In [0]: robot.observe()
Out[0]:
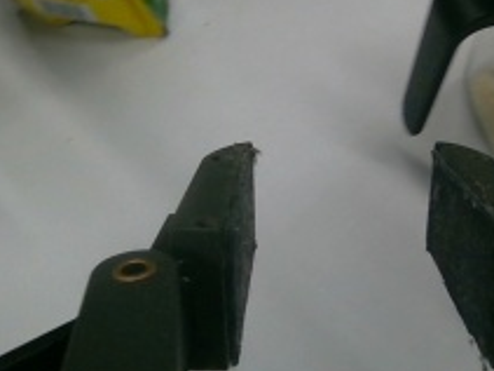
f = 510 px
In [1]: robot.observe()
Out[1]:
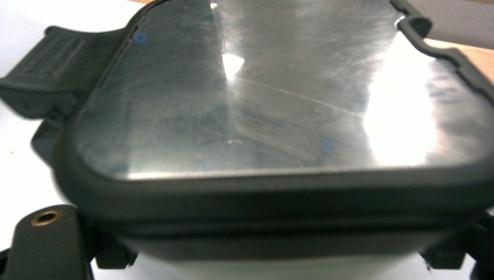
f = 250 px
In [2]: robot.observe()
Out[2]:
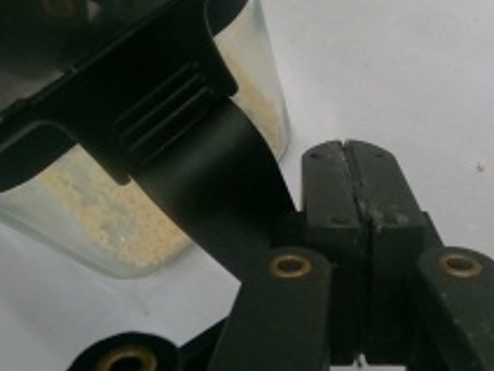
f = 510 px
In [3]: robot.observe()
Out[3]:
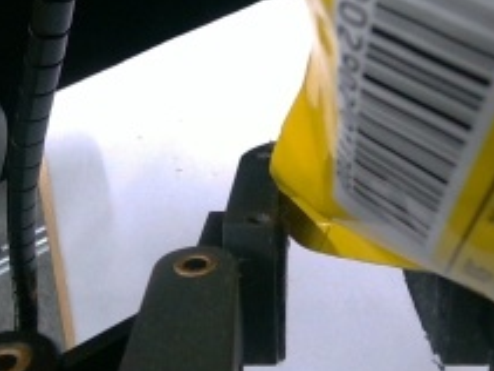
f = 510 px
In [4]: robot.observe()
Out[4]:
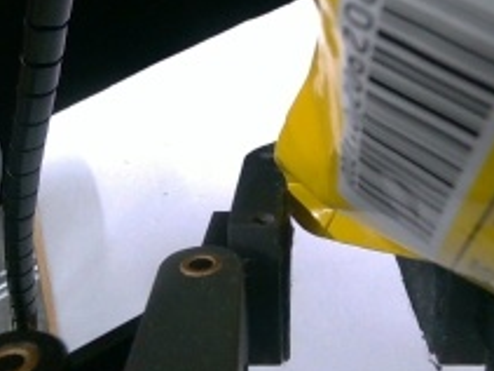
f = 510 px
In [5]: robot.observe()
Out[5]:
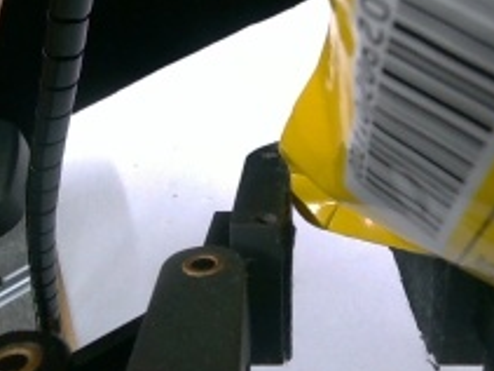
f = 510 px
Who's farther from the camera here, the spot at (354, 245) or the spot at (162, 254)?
Of the spot at (354, 245) and the spot at (162, 254), the more distant from the viewpoint is the spot at (162, 254).
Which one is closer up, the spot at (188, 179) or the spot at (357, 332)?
For the spot at (188, 179) versus the spot at (357, 332), closer to the camera is the spot at (357, 332).
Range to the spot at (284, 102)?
In camera coordinates, the spot at (284, 102) has a depth of 32.0cm.
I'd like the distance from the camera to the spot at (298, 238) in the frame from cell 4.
The distance between the lens and the spot at (298, 238) in the frame from cell 4 is 24.0cm.
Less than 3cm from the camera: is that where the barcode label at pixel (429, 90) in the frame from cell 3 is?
no
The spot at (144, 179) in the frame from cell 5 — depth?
The distance from the camera to the spot at (144, 179) in the frame from cell 5 is 31.8cm.
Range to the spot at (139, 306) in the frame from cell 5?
In camera coordinates, the spot at (139, 306) in the frame from cell 5 has a depth of 26.0cm.
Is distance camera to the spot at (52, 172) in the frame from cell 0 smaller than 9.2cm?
no
